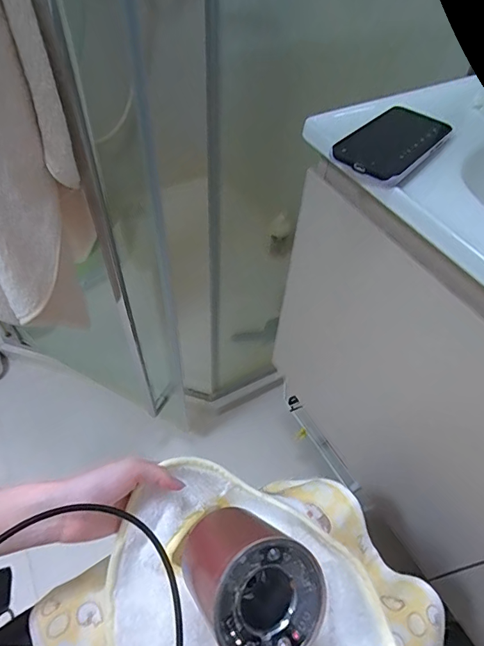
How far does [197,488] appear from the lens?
0.43 m

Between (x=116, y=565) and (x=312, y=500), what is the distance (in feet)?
0.73

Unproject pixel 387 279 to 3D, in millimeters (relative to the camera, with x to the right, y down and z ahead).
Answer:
(264, -79, 762)

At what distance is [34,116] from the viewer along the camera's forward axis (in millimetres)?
390

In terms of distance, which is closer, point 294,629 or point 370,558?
point 294,629

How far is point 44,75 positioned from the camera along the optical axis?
0.36 m

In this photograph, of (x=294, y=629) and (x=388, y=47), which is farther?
(x=388, y=47)

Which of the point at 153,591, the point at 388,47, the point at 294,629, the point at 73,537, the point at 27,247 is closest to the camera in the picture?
the point at 294,629

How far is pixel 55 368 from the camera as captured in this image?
1.17 meters

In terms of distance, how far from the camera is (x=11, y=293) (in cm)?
46.6

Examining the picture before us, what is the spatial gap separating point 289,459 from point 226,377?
11.25 inches

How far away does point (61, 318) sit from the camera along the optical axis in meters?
0.59

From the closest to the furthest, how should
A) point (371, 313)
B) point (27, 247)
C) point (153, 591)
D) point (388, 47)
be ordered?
1. point (153, 591)
2. point (27, 247)
3. point (371, 313)
4. point (388, 47)

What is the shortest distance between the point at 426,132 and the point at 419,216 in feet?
0.30

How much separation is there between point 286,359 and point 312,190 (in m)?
0.41

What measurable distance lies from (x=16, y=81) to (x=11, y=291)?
20.9cm

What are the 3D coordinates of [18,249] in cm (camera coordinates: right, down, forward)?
(-23.0, -7.6, 43.1)

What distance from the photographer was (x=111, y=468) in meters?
0.35

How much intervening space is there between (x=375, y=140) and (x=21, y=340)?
3.649 ft

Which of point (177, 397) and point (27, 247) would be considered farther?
point (177, 397)

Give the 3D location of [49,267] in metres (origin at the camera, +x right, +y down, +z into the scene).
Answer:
(-0.216, -0.062, 0.471)

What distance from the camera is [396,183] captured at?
39.6 cm

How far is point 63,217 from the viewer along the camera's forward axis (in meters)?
0.55
